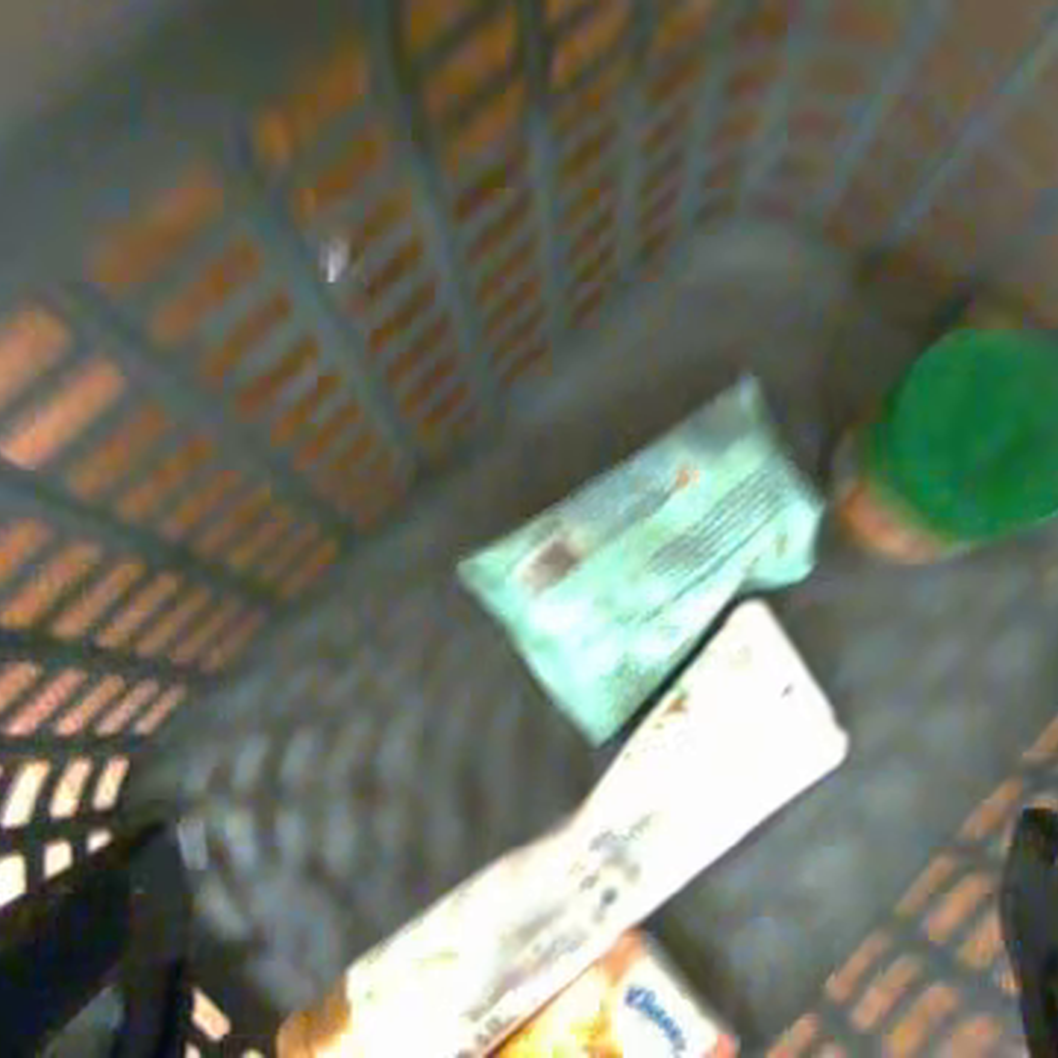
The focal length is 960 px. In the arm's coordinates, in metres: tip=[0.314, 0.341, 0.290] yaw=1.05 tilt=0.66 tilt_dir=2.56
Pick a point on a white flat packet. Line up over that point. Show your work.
White flat packet: at (630, 809)
Where the gripper would land: (559, 765)
Offset right in the picture ≈ 0.024 m
Offset up in the picture ≈ -0.013 m
Picture right, in the arm's axes = (cos(yaw), sin(yaw)) = (cos(1.05), sin(1.05)) = (0.498, 0.867)
Picture up, in the arm's axes = (-sin(yaw), cos(yaw)) = (-0.867, 0.498)
Move = offset right · picture right + offset up · picture up = 0.024 · (0.498, 0.867) + (-0.013) · (-0.867, 0.498) = (0.023, 0.014) m
New position = tip + move = (0.314, 0.341) + (0.023, 0.014) = (0.337, 0.355) m
Length of the move = √(0.023² + 0.014²) = 0.027 m
Lined up before the move (within 0.02 m)? 0.027 ≥ 0.02, so no
